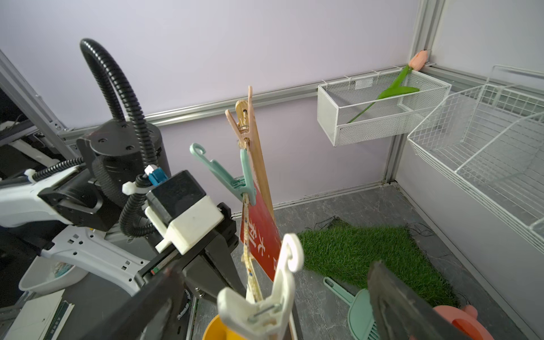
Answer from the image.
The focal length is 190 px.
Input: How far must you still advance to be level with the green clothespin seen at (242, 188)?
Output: approximately 7.5 cm
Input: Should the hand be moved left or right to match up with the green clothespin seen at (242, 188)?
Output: left
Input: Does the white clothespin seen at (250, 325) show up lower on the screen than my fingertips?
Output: yep
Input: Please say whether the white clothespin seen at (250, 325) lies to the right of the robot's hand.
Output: nope
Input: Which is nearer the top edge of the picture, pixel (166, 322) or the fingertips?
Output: the fingertips
